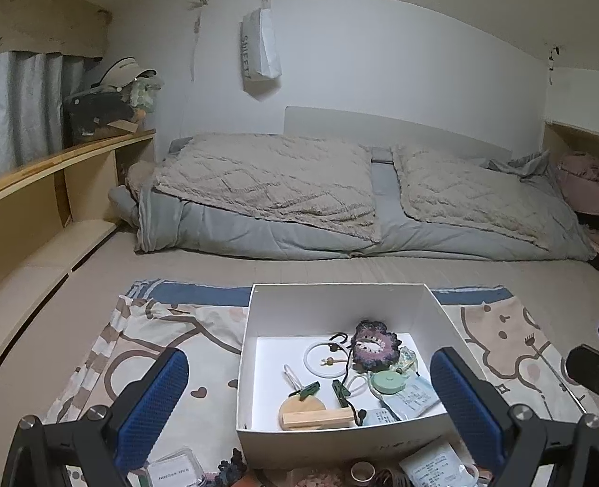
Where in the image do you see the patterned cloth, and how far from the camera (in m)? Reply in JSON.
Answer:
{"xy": [196, 346], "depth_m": 0.468}

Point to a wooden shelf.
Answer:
(25, 208)

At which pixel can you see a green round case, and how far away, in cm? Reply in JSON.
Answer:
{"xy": [388, 381], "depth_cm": 40.0}

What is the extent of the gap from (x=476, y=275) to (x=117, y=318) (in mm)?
946

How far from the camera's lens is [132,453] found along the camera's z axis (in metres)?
0.06

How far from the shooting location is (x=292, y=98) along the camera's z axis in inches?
42.35

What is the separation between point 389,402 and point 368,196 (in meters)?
0.66

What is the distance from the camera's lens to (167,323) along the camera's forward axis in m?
0.48

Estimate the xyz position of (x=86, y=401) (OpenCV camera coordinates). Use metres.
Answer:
(-0.319, 0.223, 0.297)

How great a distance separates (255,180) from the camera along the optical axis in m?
0.84

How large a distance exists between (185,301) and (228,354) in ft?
0.55

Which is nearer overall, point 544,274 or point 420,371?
point 420,371

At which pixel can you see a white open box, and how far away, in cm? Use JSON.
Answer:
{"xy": [261, 318], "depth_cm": 49.0}

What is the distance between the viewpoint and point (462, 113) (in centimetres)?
110.3

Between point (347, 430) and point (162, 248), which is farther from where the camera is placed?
point (162, 248)

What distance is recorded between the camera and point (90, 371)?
33.7 cm

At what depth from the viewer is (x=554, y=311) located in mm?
581

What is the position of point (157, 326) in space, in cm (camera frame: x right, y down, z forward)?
(-26.4, 14.8, 47.6)

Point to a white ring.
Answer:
(326, 360)

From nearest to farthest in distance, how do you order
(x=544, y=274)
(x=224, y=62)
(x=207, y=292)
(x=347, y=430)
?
(x=347, y=430) < (x=207, y=292) < (x=544, y=274) < (x=224, y=62)

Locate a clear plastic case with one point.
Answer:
[175,476]

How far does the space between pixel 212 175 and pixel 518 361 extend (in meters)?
0.91

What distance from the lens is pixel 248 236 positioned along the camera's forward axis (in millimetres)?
799
